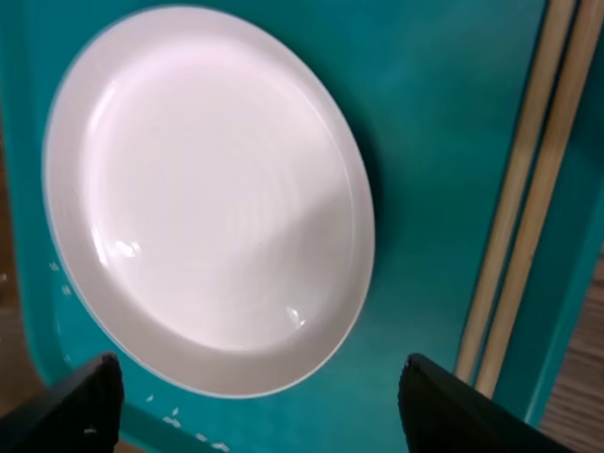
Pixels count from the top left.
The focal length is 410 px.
The lateral and vertical move bringing the gripper in line with the chopsticks @ [541, 193] is 0.099 m right and 0.022 m up.
Distance from the claw tips to the plate @ [205, 189] is estimated at 0.125 m.
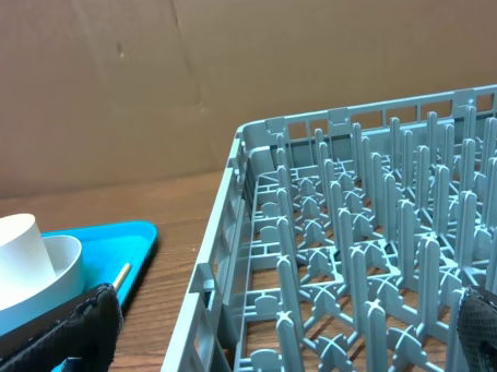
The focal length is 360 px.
Distance from the claw tips to the cup @ [1, 260] is estimated at 0.361 m.
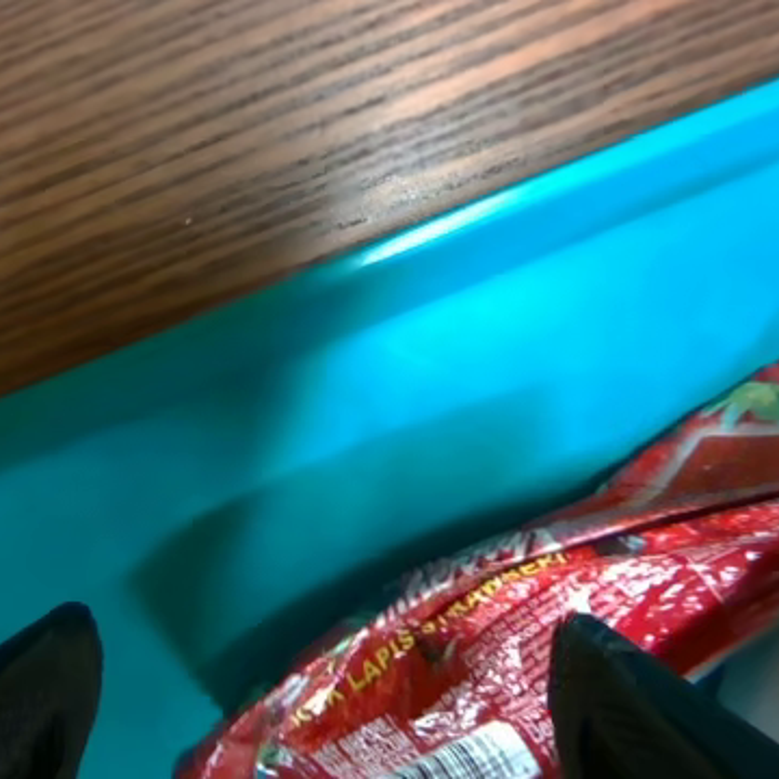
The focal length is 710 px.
Distance from the claw tips to the wrapper @ [652, 572] is estimated at 0.065 m.
